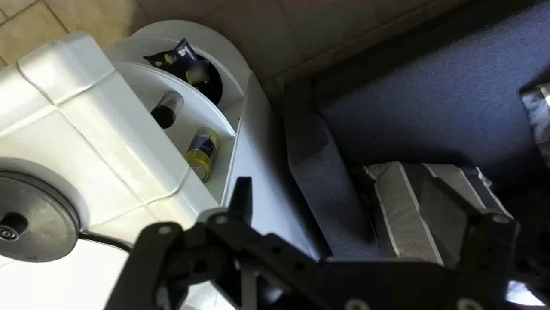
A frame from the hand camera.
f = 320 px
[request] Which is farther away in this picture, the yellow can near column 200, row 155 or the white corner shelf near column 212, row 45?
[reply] white corner shelf
